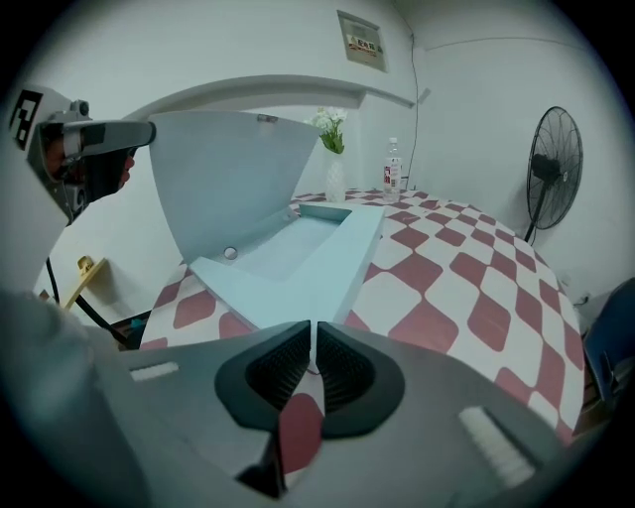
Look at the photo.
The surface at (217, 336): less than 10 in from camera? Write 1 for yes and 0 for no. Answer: 1
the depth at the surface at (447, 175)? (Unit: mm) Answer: Roughly 1043 mm
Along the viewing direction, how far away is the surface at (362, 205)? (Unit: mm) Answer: Roughly 316 mm
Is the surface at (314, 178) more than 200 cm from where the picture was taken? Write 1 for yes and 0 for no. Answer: 0
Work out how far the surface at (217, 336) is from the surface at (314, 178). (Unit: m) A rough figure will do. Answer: Roughly 1.16 m
